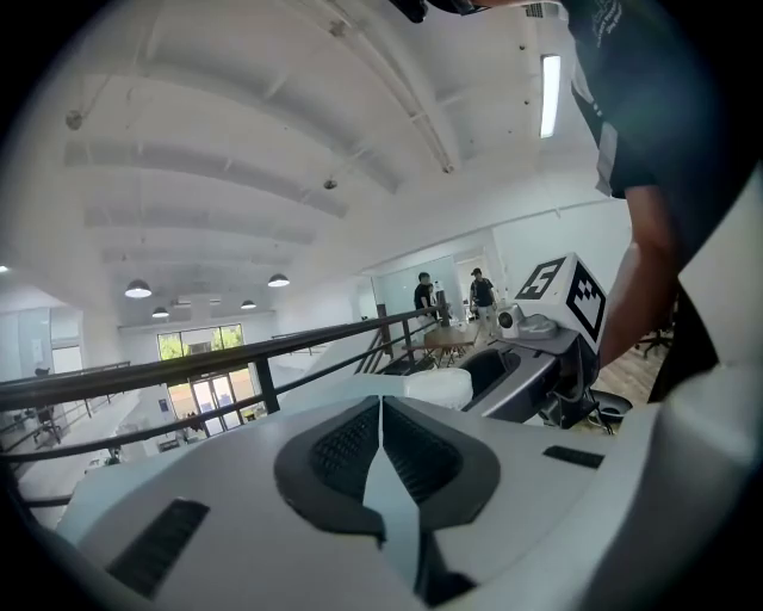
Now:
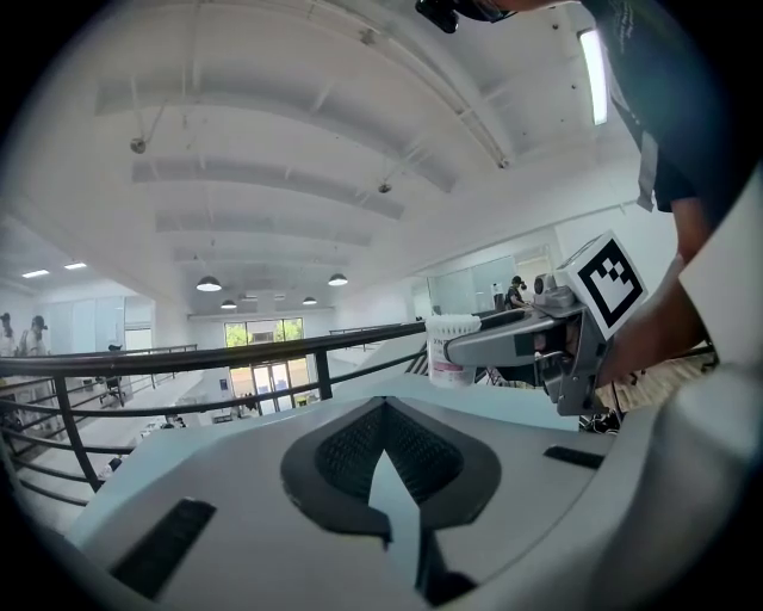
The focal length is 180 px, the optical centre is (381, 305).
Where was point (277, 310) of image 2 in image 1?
[213, 317]
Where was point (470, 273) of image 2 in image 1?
[413, 272]
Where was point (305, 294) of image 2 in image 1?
[243, 297]
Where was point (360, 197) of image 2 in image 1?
[304, 193]
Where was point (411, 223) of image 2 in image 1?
[356, 222]
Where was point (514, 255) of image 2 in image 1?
[454, 255]
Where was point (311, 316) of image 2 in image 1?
[251, 322]
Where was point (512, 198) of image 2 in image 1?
[453, 201]
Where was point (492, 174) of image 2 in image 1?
[437, 178]
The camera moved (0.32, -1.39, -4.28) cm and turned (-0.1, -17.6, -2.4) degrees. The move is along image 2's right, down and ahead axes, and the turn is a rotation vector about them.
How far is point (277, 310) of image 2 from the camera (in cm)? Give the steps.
In image 1: (213, 317)
Lens distortion: too large to triangulate
Depth ≈ 629.5 cm
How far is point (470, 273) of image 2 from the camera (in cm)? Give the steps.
In image 1: (413, 272)
Lens distortion: small
Without the rotation = (413, 272) rotated by (0.1, 17.6, 2.4) degrees = (477, 271)
Parallax in x = 477 - 470 = 7 px, too small to triangulate
Depth ≈ 503.3 cm
